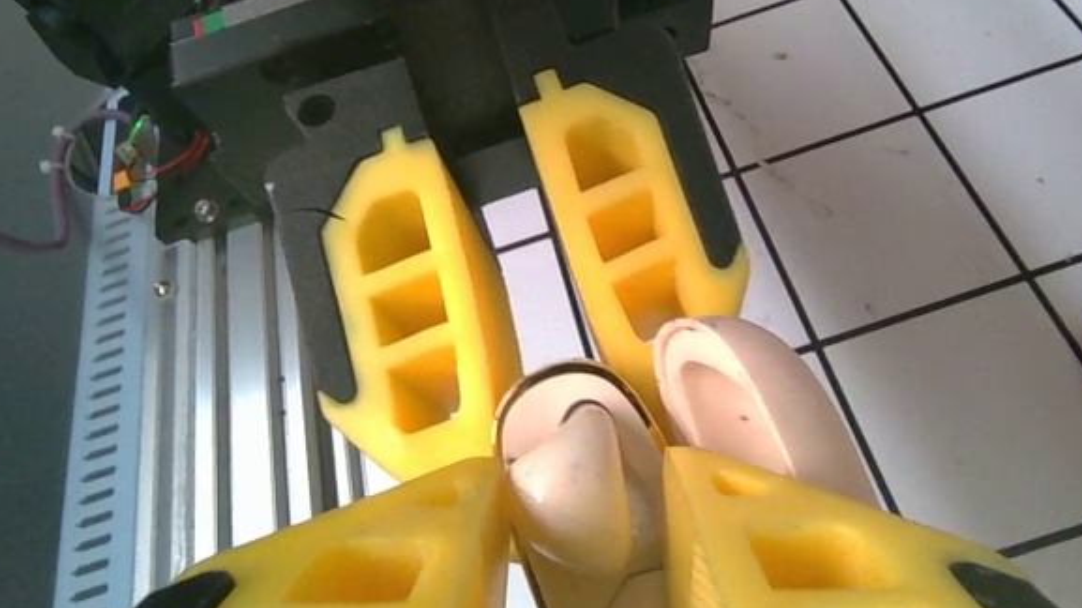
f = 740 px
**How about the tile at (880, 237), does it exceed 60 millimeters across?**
yes

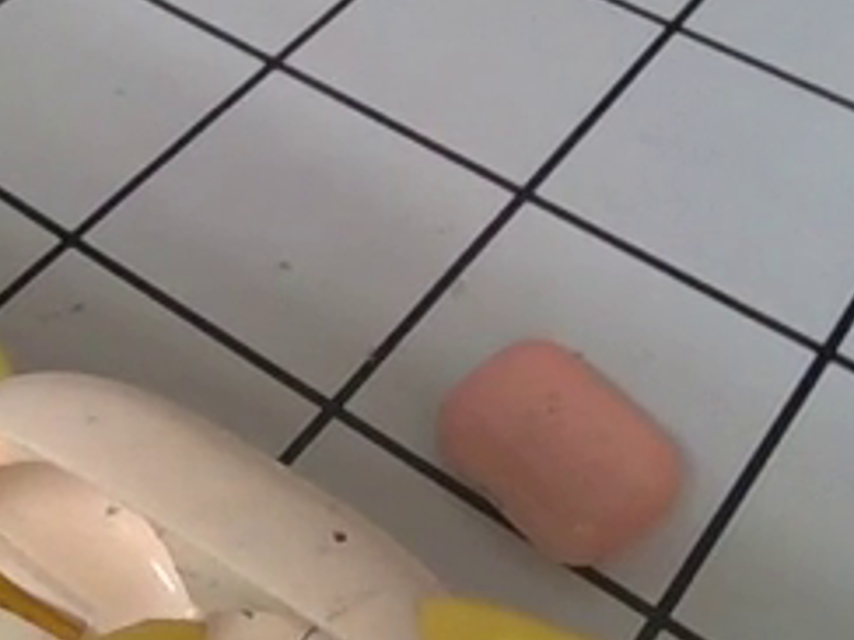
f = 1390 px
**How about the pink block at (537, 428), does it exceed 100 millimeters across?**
no

